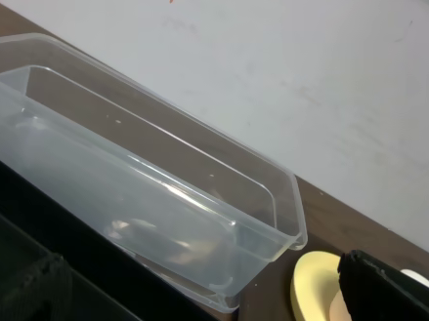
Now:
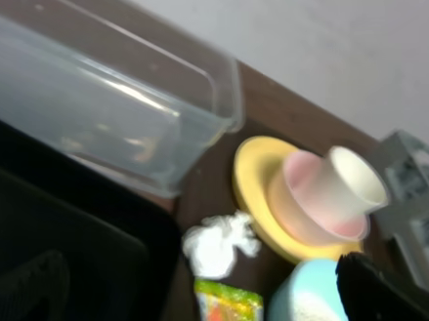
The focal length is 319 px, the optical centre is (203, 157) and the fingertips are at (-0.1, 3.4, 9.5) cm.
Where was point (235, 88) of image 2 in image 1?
[297, 204]
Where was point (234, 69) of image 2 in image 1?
[295, 186]
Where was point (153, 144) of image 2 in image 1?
[209, 252]
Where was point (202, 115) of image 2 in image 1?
[262, 228]
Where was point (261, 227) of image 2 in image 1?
out of view
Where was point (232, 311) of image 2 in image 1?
out of view
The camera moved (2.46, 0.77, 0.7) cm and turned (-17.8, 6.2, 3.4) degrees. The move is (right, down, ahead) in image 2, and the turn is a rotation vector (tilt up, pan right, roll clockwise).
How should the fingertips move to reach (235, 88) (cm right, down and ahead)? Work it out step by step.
Same point in image 1: (297, 204)
Lens distortion: small
Corrected for the turn = (297, 204) rotated by (17.8, -6.2, -3.4) degrees = (260, 100)
Parallax in x = 260 − 235 = 25 px
Pixels from centre = 260 − 203 = 57 px
Depth = (focal length × move right − pixels from centre × move ahead) / parallax = (319 × 2.46 − 57 × 0.7) / 25 = (784.74 − 39.9) / 25 = 744.84 / 25 = 29.8 cm
Right of the camera = (x − centre x) × depth / focal length = (235 − 203) × 29.8 / 319 = 3.0 cm
Down from the camera = (y − centre y) × depth / focal length = (88 − 157) × 29.8 / 319 = -6.4 cm
Offset = (right, down, depth) − fingertips = (3.0, -6.4, 29.8) − (-0.1, 3.4, 9.5) = (3.1, -9.8, 20.3) cm
Is that point where the fingertips would close? no
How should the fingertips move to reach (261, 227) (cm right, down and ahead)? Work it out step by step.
Same point in image 1: out of view, so can't triangulate
Depth ≈ 32.7 cm
Right of the camera = (x − centre x) × depth / focal length = (261 − 203) × 32.7 / 319 = 5.9 cm
Down from the camera = (y − centre y) × depth / focal length = (227 − 157) × 32.7 / 319 = 7.2 cm
Offset = (right, down, depth) − fingertips = (5.9, 7.2, 32.7) − (-0.1, 3.4, 9.5) = (6.0, 3.8, 23.2) cm
Is that point where the fingertips would close? no
